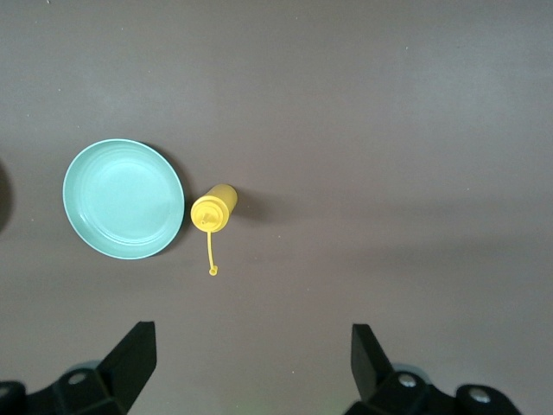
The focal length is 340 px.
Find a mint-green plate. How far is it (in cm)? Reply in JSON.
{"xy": [123, 196], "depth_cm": 55.6}
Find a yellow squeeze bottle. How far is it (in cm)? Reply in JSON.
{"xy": [212, 209], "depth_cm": 40.9}
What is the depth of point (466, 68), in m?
0.505
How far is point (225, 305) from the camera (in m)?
0.603
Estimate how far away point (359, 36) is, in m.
0.499
